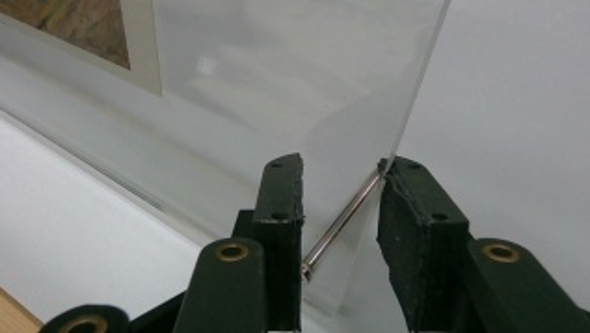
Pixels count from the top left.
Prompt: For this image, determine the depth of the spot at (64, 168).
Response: 0.192 m.

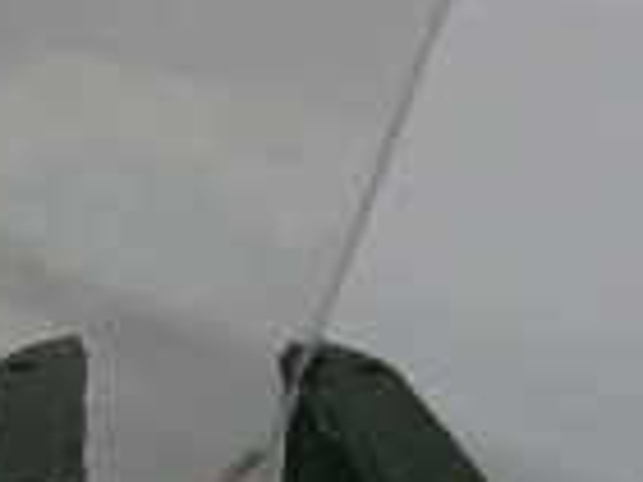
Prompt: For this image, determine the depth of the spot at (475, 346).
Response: 0.198 m.

